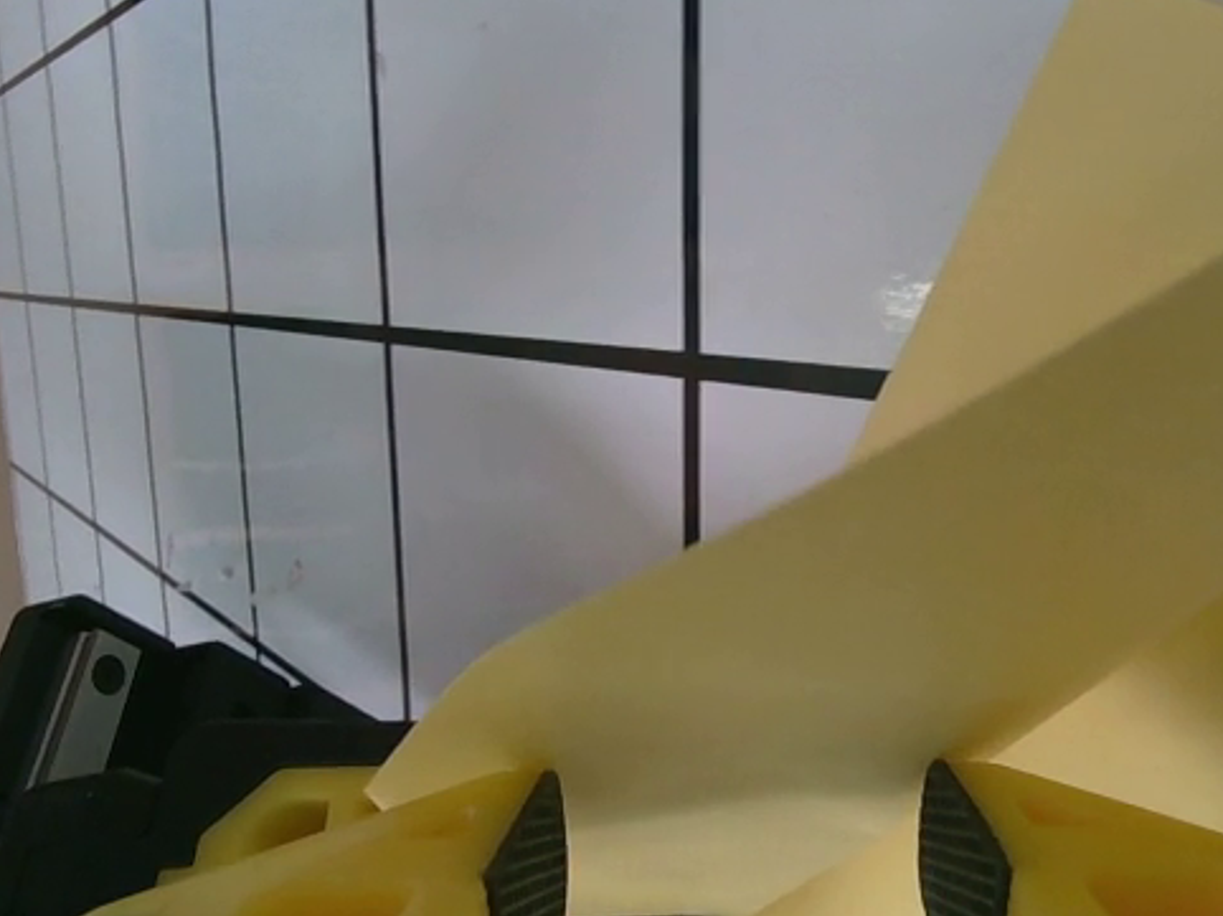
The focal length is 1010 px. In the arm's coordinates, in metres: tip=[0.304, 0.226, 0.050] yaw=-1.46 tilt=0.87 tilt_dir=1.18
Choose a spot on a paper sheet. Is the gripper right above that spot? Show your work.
Paper sheet: pixel (742, 711)
Where the gripper would land: (794, 797)
Error right in the image ≈ 0.000 m
Error up in the image ≈ 0.011 m
Image right, in the arm's axes = (cos(yaw), sin(yaw)) = (cos(-1.46), sin(-1.46)) = (0.111, -0.994)
Image up, in the arm's axes = (-sin(yaw), cos(yaw)) = (0.994, 0.111)
Move = error right * image right + error up * image up = 0.000 * (0.111, -0.994) + 0.011 * (0.994, 0.111) = (0.011, 0.001) m
New position = tip + move = (0.304, 0.226) + (0.011, 0.001) = (0.315, 0.227) m
Length of the move = sqrt(0.011^2 + 0.001^2) = 0.011 m
Lined up (within 0.02 m)? 0.011 < 0.02, so yes
